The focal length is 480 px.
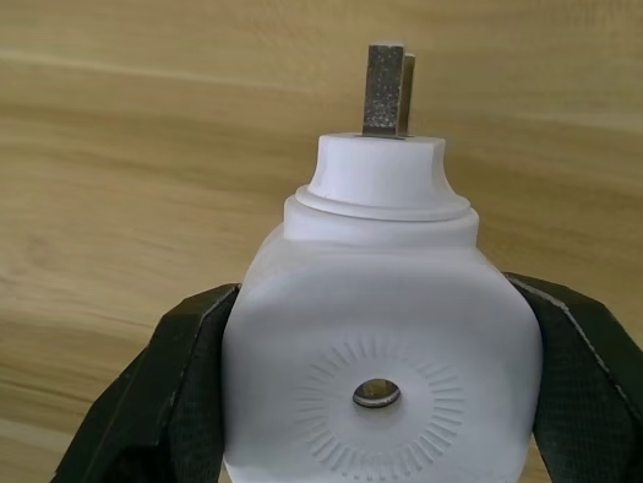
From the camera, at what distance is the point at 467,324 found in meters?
0.077

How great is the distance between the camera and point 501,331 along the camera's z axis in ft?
0.256

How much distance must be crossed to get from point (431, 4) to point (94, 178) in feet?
0.397

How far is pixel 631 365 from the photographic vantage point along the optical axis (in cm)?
6.3

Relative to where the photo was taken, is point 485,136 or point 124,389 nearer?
point 124,389

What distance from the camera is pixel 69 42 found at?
156 mm

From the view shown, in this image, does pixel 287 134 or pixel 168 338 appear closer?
pixel 168 338

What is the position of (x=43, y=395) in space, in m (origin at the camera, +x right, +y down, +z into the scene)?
(-0.107, 0.059, 0.183)

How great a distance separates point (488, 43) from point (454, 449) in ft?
0.353

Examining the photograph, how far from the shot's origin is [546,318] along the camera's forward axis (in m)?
0.081

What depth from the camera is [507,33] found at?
132 mm

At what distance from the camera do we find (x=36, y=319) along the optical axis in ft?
0.581

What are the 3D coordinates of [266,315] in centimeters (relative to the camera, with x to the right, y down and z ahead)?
(-0.9, 1.2, 7.8)

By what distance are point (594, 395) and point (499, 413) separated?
0.019 metres

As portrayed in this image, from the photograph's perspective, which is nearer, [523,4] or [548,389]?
[548,389]

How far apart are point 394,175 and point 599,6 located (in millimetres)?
96

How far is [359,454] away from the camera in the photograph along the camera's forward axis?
83 millimetres

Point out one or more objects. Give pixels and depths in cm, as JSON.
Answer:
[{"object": "mosquito repellent heater", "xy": [383, 405], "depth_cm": 8.4}]
